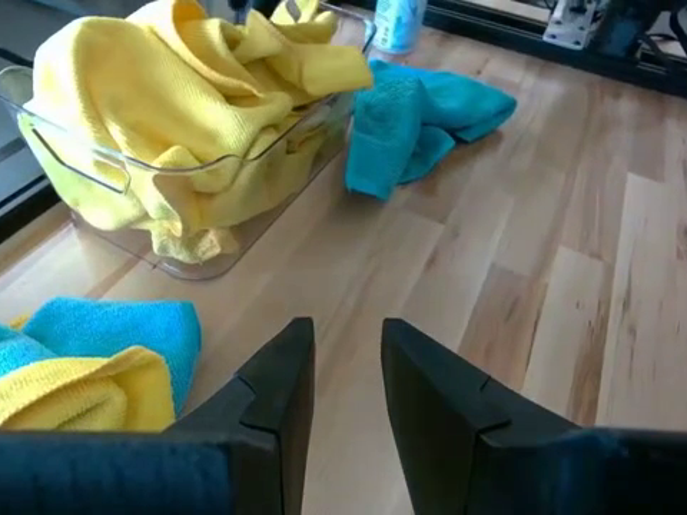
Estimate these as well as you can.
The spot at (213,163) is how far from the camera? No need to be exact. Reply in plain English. Along the camera's viewing axis, the spot at (213,163) is 26 centimetres out.
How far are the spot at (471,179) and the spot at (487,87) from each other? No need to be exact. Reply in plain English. As the crow flies, the spot at (471,179) to the spot at (487,87) is 11 centimetres.
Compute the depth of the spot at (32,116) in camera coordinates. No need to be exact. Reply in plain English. The spot at (32,116) has a depth from the camera of 26 centimetres.
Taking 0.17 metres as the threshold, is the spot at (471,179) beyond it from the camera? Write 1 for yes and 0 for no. 1
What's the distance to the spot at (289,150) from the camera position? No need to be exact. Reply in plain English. The z-distance from the camera to the spot at (289,150) is 33 centimetres.
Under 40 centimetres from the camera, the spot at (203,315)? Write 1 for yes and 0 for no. 1
